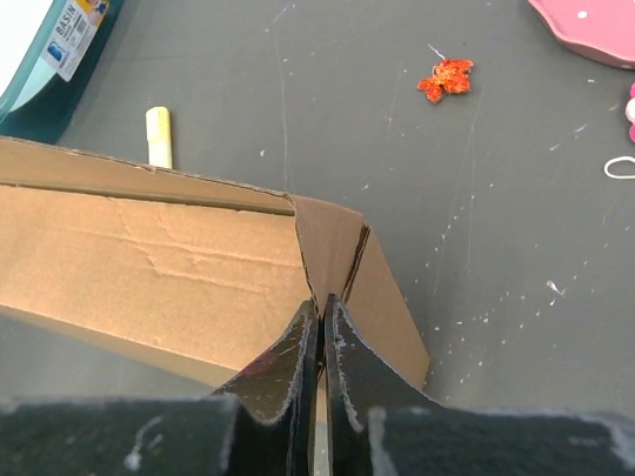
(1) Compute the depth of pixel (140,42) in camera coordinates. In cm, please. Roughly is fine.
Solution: 57 cm
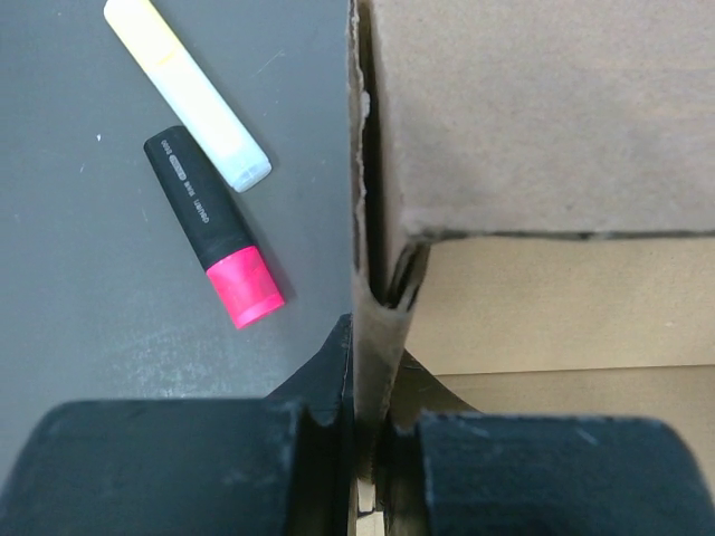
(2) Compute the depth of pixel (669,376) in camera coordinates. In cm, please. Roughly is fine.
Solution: 22 cm
